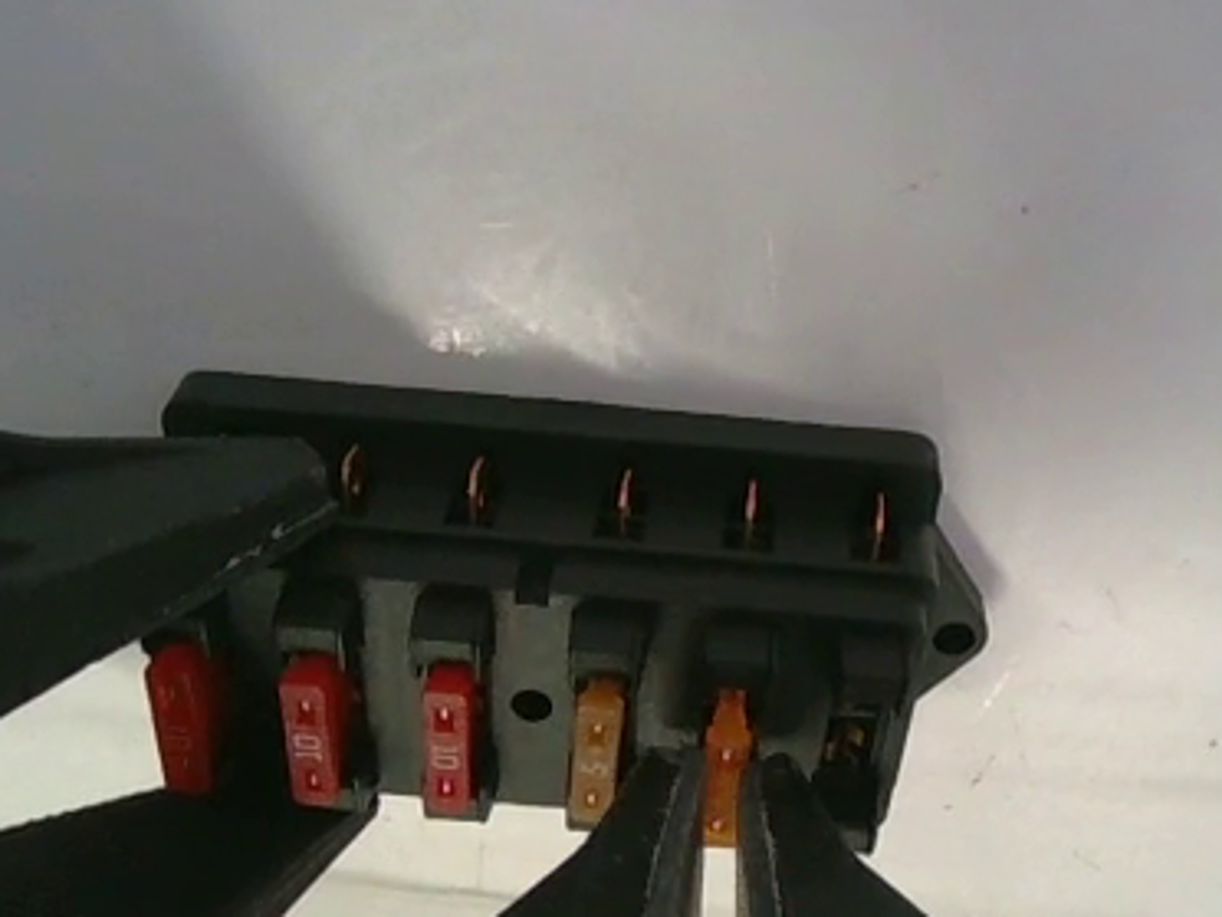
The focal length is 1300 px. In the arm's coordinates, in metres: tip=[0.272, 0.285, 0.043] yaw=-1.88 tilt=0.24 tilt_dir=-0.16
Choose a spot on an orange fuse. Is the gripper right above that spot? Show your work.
Orange fuse: at (727, 718)
Spot straight below the gripper: (697, 734)
Offset right in the image: about 0.004 m
Offset up in the image: about 0.008 m
Image right, in the arm's axes = (cos(yaw), sin(yaw)) = (cos(-1.88), sin(-1.88)) = (-0.304, -0.953)
Image up, in the arm's axes = (-sin(yaw), cos(yaw)) = (0.953, -0.304)
Move = offset right * image right + offset up * image up = 0.004 * (-0.304, -0.953) + 0.008 * (0.953, -0.304) = (0.006, -0.006) m
Target = tip + move = (0.272, 0.285) + (0.006, -0.006) = (0.278, 0.279) m
Length of the move = sqrt(0.006^2 + (-0.006)^2) = 0.008 m
Lined up (within 0.02 m)? 0.008 < 0.02, so yes
